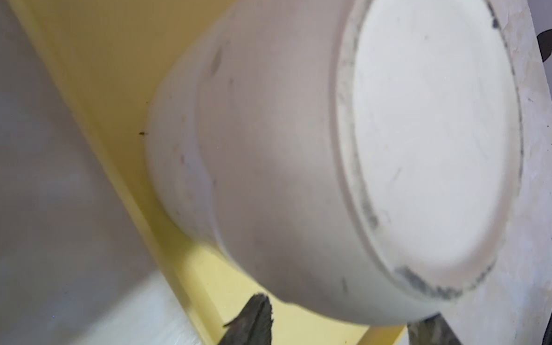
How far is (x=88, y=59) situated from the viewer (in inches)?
4.39

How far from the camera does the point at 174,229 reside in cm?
12.7

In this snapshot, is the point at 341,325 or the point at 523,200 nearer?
the point at 341,325

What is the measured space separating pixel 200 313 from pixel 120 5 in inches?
4.24

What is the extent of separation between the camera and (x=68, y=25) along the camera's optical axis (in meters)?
0.109

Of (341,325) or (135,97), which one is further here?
(341,325)

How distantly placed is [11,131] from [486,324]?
0.319m

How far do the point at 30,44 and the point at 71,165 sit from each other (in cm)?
3.6

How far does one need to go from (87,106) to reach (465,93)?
11.3 centimetres

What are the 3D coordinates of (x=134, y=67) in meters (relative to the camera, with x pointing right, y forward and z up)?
(-0.048, 0.118, 0.035)

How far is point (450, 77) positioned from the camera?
0.059 m

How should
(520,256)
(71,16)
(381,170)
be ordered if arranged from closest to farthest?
(381,170), (71,16), (520,256)

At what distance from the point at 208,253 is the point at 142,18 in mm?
85

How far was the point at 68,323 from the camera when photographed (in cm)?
11.9

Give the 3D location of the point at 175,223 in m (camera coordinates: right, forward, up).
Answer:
(-0.034, 0.124, -0.016)

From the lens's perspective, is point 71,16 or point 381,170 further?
point 71,16

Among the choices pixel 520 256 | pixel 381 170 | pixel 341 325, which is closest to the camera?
pixel 381 170

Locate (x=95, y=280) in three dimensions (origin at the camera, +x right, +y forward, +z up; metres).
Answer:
(-0.057, 0.121, -0.032)

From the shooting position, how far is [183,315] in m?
0.135

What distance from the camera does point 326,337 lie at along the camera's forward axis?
0.165 metres

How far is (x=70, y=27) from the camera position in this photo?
0.357 feet

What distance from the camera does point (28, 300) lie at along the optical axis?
114 millimetres

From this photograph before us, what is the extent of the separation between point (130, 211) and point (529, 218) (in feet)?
1.175
